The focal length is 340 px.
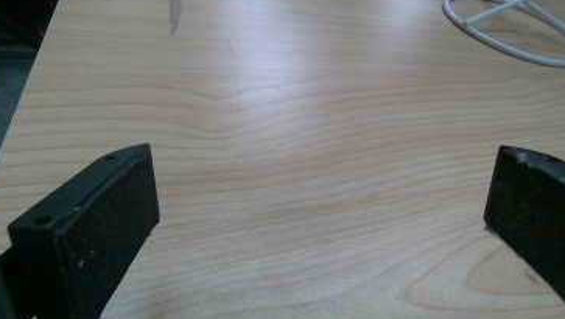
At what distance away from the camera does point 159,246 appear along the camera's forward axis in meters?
0.129

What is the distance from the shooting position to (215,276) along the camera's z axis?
125mm

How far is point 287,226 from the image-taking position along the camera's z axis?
0.469 feet

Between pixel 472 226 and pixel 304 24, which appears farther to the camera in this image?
pixel 304 24

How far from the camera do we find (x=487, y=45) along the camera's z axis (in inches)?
11.38

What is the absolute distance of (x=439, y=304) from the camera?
13.0 centimetres

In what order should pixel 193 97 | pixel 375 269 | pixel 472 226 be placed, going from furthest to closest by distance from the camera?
pixel 193 97
pixel 472 226
pixel 375 269

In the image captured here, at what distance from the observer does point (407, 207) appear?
15.9 centimetres

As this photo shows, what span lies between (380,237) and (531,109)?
17.2 centimetres

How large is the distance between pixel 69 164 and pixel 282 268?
10.2 centimetres

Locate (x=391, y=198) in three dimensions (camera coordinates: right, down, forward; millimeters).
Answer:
(52, 19, 161)

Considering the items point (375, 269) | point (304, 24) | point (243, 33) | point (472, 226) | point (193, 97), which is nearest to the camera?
point (375, 269)

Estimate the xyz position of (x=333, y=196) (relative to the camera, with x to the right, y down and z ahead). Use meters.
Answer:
(0.024, 0.017, 0.157)

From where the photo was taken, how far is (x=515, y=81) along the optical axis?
255 mm

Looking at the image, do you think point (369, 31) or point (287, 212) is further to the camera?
point (369, 31)

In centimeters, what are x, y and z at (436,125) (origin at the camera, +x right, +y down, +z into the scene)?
(9.4, -2.1, 20.4)

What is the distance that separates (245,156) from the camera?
0.164 meters

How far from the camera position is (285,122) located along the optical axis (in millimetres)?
185

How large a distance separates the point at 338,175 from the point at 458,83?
13.9 cm

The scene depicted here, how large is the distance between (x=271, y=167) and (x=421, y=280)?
3.16 inches

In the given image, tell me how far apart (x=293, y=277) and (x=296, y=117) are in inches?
3.57

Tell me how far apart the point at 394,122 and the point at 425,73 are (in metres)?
0.069

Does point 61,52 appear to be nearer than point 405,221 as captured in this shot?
No
